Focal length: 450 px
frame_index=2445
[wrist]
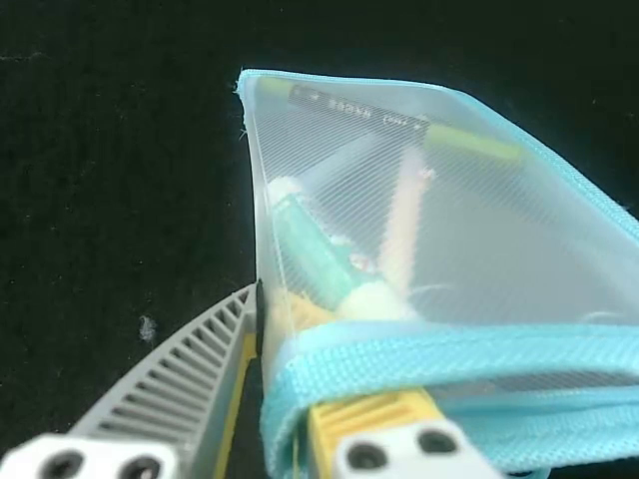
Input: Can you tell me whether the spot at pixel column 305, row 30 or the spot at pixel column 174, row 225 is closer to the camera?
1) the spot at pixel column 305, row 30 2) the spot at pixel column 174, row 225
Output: 2) the spot at pixel column 174, row 225
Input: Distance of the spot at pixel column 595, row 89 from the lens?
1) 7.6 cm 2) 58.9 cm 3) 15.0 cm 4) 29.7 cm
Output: 4) 29.7 cm
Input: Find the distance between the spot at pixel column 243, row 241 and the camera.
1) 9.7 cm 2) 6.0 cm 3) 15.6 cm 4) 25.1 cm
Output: 4) 25.1 cm
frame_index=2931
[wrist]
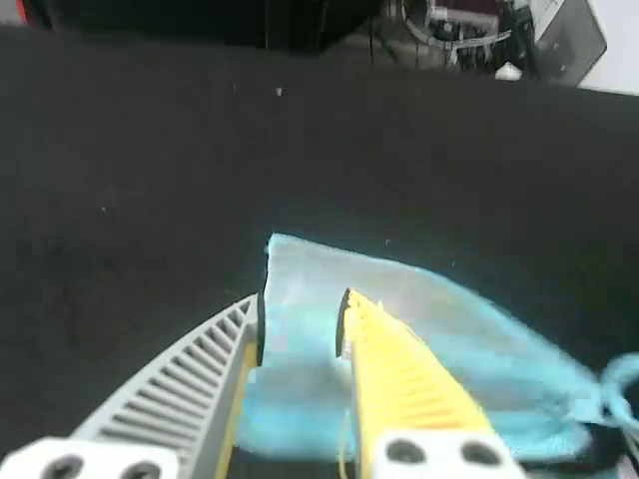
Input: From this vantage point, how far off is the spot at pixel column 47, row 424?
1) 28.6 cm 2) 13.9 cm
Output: 1) 28.6 cm
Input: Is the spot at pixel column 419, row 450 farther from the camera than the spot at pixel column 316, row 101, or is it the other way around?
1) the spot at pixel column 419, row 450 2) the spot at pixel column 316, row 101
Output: 2) the spot at pixel column 316, row 101
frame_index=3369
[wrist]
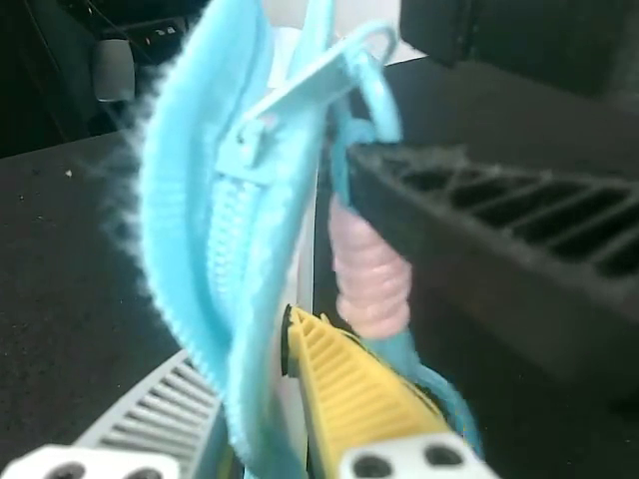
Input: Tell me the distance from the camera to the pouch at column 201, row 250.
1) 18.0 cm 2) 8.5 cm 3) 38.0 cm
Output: 2) 8.5 cm
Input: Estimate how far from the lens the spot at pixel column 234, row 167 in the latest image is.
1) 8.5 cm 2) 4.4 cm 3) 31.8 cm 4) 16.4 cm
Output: 1) 8.5 cm
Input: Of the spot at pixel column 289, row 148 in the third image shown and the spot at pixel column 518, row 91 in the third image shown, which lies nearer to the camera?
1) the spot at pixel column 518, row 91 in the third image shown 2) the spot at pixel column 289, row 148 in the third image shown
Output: 2) the spot at pixel column 289, row 148 in the third image shown
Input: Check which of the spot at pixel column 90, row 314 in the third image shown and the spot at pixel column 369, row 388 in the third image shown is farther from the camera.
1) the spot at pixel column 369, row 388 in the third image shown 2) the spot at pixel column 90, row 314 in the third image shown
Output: 2) the spot at pixel column 90, row 314 in the third image shown
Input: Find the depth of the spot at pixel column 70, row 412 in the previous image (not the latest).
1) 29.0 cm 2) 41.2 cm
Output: 1) 29.0 cm
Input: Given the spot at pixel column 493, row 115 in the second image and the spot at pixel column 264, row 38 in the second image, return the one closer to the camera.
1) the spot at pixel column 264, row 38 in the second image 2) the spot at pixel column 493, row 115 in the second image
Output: 2) the spot at pixel column 493, row 115 in the second image
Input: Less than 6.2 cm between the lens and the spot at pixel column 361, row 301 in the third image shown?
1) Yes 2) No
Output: 2) No
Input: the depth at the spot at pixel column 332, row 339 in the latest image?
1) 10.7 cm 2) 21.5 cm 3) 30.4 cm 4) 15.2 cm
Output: 1) 10.7 cm
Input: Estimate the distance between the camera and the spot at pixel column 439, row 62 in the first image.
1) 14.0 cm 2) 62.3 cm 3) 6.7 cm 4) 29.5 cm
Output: 4) 29.5 cm
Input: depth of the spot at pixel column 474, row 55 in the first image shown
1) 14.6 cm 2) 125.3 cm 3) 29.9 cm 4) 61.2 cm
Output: 3) 29.9 cm
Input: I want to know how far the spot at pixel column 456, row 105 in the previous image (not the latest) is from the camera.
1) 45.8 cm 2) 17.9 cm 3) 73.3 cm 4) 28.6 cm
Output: 1) 45.8 cm
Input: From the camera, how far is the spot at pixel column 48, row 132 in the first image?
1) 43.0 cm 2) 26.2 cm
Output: 2) 26.2 cm
